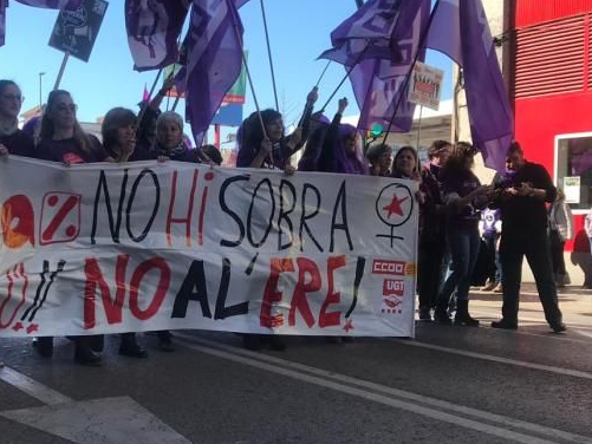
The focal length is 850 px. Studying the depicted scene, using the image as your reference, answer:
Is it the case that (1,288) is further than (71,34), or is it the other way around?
(71,34)

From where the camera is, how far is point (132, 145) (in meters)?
6.46

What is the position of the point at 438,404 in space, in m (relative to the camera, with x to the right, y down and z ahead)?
(0.84, 1.08, 5.05)

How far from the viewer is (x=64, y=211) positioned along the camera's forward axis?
5.85m

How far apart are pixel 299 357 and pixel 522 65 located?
11897 millimetres

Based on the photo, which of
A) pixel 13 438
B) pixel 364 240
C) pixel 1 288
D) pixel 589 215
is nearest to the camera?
pixel 13 438

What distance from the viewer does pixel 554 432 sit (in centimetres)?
446

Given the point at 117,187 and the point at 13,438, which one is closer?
the point at 13,438

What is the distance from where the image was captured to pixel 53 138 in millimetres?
6071

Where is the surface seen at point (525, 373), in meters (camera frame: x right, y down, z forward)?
(1.61, 1.08, 6.11)

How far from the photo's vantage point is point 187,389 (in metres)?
5.28

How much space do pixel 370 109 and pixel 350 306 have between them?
90.6 inches

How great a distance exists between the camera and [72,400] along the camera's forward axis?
15.9 feet

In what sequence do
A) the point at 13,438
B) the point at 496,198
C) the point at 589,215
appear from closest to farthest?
the point at 13,438, the point at 496,198, the point at 589,215

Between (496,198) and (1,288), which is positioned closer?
(1,288)

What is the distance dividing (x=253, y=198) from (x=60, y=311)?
5.91 feet

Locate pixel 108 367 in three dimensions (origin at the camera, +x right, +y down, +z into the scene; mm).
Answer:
(-1333, 1036, 5883)

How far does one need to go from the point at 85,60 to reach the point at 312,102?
16.1ft

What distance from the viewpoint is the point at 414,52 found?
798 cm

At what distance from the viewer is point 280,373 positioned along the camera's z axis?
228 inches

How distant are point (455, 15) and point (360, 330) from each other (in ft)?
10.1

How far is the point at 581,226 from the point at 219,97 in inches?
383

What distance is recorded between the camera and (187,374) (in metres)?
5.73
